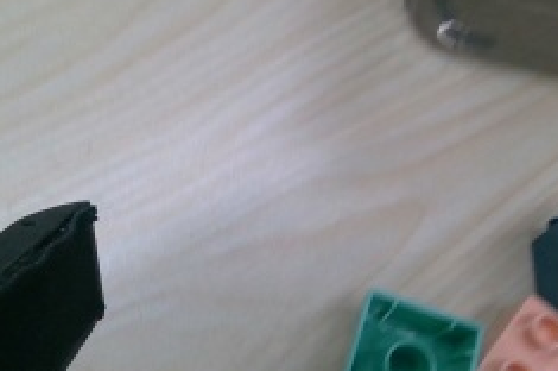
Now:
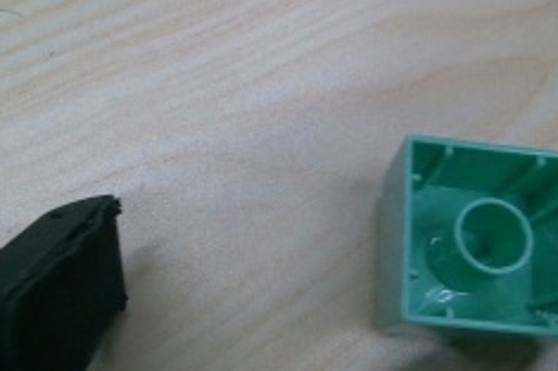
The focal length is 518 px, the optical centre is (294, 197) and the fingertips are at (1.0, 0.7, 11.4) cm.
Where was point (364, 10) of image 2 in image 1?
[293, 174]
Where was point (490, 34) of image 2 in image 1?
[383, 187]
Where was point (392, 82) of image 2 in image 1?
[313, 227]
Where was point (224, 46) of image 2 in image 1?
[196, 208]
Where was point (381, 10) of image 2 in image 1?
[305, 173]
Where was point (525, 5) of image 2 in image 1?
[409, 162]
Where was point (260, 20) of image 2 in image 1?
[220, 186]
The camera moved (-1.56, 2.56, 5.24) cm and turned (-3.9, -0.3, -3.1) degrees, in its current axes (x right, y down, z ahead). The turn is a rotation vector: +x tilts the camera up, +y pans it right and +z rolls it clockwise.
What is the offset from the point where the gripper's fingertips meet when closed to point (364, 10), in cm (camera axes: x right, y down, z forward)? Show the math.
Same point in image 1: (293, 174)
Lens distortion: small
Corrected for the turn = (293, 174) rotated by (3.9, 0.3, 3.1) degrees = (298, 139)
Parallax in y = 139 - 10 = 129 px
Pixels from centre = 139 - 197 = -58 px
Depth = (focal length · move down - pixels from centre · move ahead) / parallax = (518 · 2.56 - (-58) · 5.24) / 129 = (1326.08 - (-303.92)) / 129 = 1630 / 129 = 12.6 cm
Right of the camera = (x - centre x) · depth / focal length = (364 - 294) · 12.6 / 518 = 1.7 cm
Down from the camera = (y - centre y) · depth / focal length = (10 - 197) · 12.6 / 518 = -4.5 cm
From the fingertips = (right, down, depth) - fingertips = (1.7, -4.5, 12.6) - (1.0, 0.7, 11.4) = (0.7, -5.2, 1.2) cm
Would closing now pinch that exact spot? no
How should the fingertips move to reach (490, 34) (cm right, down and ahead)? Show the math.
Same point in image 1: (383, 187)
Lens distortion: small
Corrected for the turn = (383, 187) rotated by (3.9, 0.3, 3.1) degrees = (387, 157)
Parallax in y = 157 - 34 = 123 px
Pixels from centre = 157 - 197 = -40 px
Depth = (focal length · move down - pixels from centre · move ahead) / parallax = (518 · 2.56 - (-40) · 5.24) / 123 = (1326.08 - (-209.6)) / 123 = 1535.68 / 123 = 12.5 cm
Right of the camera = (x - centre x) · depth / focal length = (490 - 294) · 12.5 / 518 = 4.7 cm
Down from the camera = (y - centre y) · depth / focal length = (34 - 197) · 12.5 / 518 = -3.9 cm
From the fingertips = (right, down, depth) - fingertips = (4.7, -3.9, 12.5) - (1.0, 0.7, 11.4) = (3.7, -4.6, 1.1) cm
Would closing now pinch that exact spot? no
